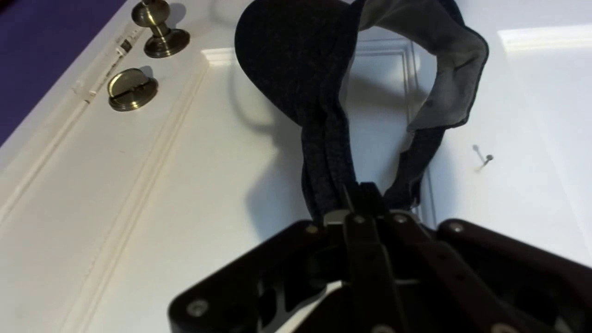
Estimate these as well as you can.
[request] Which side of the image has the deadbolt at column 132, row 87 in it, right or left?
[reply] Left.
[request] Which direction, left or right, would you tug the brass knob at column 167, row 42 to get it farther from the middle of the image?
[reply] Left.
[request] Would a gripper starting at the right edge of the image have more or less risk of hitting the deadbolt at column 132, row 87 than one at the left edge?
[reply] Less.
